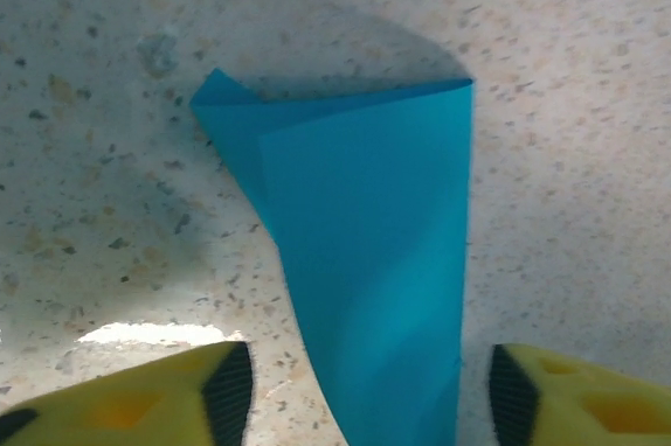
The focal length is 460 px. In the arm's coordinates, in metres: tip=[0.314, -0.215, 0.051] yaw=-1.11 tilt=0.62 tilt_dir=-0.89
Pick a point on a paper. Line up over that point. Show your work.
Paper: pixel (375, 257)
Where the gripper would land: (292, 288)
Gap right in the picture ≈ 0.025 m
Gap up in the picture ≈ 0.003 m
Picture right, in the arm's axes = (cos(yaw), sin(yaw)) = (cos(-1.11), sin(-1.11)) = (0.445, -0.896)
Picture up, in the arm's axes = (-sin(yaw), cos(yaw)) = (0.896, 0.445)
Move = gap right · picture right + gap up · picture up = 0.025 · (0.445, -0.896) + 0.003 · (0.896, 0.445) = (0.014, -0.021) m
Target = tip + move = (0.314, -0.215) + (0.014, -0.021) = (0.328, -0.236) m
Distance to move = √(0.014² + (-0.021)²) = 0.025 m
Lined up to begin with (within 0.02 m)? 0.025 ≥ 0.02, so no
